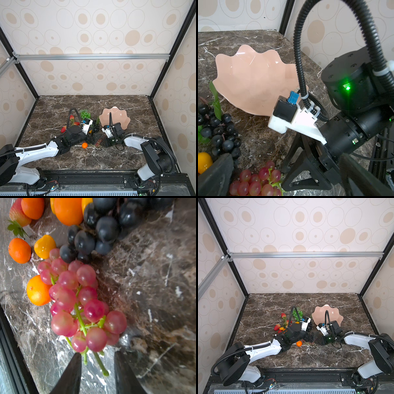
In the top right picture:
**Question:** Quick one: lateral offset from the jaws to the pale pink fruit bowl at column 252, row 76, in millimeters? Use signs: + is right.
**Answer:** -103

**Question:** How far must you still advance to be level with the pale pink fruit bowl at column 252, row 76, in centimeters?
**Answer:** 28.5

